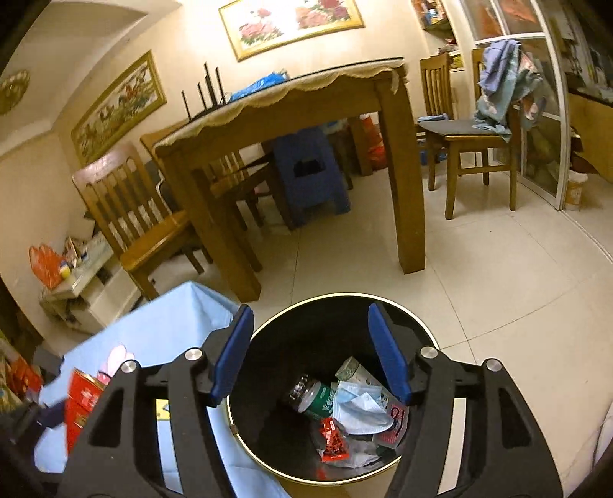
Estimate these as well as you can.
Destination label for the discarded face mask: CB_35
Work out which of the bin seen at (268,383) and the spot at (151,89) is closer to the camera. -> bin seen at (268,383)
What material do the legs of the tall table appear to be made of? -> Brown wood
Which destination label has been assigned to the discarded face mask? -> The discarded face mask has been assigned the destination label CB_35.
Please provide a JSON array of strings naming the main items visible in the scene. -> ["table", "chairs", "stool", "round bin", "face mask", "framed pictures", "gripper fingers", "tiled floor"]
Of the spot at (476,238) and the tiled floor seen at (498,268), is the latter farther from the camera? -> no
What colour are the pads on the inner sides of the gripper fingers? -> Blue
